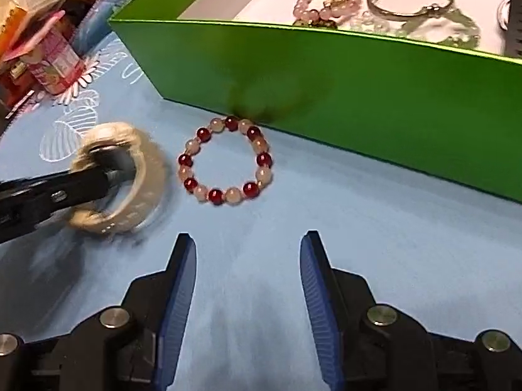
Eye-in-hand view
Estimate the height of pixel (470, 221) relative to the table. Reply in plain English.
Relative to the table, the height of pixel (470, 221) is 0.0 cm.

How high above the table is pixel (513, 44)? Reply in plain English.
Pixel (513, 44) is 2.6 cm above the table.

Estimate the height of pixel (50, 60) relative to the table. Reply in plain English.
Measured up from the table, pixel (50, 60) is at 3.3 cm.

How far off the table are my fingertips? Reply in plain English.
The fingertips are 3.6 cm off the table.

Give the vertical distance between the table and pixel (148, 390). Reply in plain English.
Measured up from the table, pixel (148, 390) is at 8.3 cm.

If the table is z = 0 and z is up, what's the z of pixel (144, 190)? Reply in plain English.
Measured up from the table, pixel (144, 190) is at 2.1 cm.

